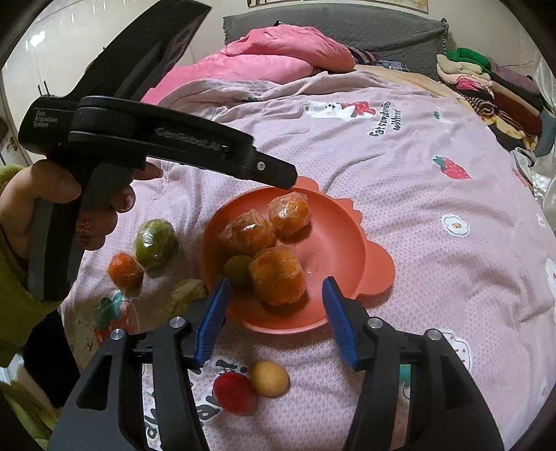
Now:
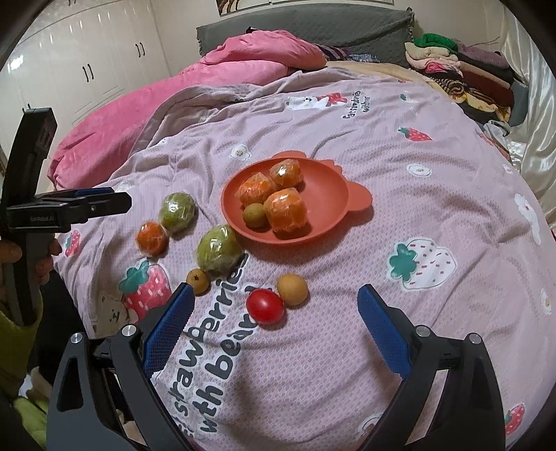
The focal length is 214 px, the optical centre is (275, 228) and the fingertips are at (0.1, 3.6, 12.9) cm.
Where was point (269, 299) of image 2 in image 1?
[238, 387]
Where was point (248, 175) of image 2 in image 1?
[240, 208]
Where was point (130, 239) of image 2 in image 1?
[106, 264]
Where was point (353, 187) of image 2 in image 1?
[372, 253]
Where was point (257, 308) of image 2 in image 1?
[223, 394]
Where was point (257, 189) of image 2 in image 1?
[245, 237]
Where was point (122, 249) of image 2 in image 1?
[98, 273]
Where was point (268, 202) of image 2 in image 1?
[253, 266]
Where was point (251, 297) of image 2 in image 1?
[219, 380]
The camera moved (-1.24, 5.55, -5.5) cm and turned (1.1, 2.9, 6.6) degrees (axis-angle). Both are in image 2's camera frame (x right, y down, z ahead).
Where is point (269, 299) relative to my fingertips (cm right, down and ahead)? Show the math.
In image 1: (238, 387)
Lens distortion: too large to triangulate
Depth by eye ≈ 15.7 cm
Right of the camera ≈ -0.5 cm
Down from the camera ≈ 5.5 cm
Offset = (right, down, depth) - fingertips = (-0.5, 5.5, 15.7) - (0.1, 3.6, 12.9) = (-0.6, 1.9, 2.8) cm
Between the fingers? no
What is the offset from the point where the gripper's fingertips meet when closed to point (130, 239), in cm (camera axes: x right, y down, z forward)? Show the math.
In image 1: (106, 264)
Lens distortion: too large to triangulate
Depth by eye ≈ 24.0 cm
Right of the camera ≈ -19.7 cm
Down from the camera ≈ 1.5 cm
Offset = (right, down, depth) - fingertips = (-19.7, 1.5, 24.0) - (0.1, 3.6, 12.9) = (-19.8, -2.1, 11.1) cm
Between the fingers? no
